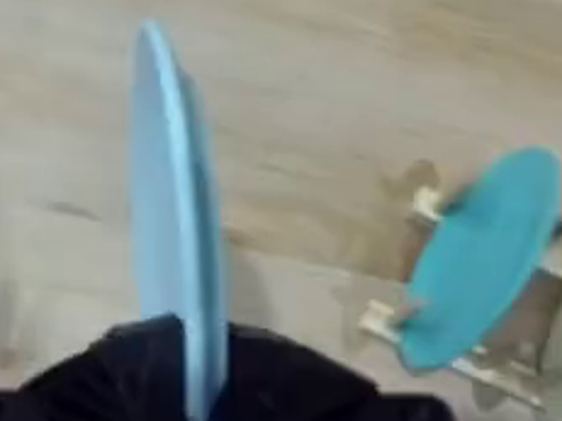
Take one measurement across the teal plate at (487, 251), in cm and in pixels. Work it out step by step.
True span ~ 11.4 cm
Edge pixels: (423, 368), (534, 146)
Apparent span = sqrt((534 - 423)**2 + (368 - 146)**2) = 248 px
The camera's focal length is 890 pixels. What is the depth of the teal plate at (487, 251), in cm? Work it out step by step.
Distance = focal length * true span / apparent span = 890 * 11.4 / 248 = 40.9 cm
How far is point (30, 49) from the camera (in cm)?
49.7
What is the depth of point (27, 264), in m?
0.47
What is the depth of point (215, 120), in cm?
49.2
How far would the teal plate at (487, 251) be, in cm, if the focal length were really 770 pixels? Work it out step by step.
Distance = focal length * true span / apparent span = 770 * 11.4 / 248 = 35.4 cm
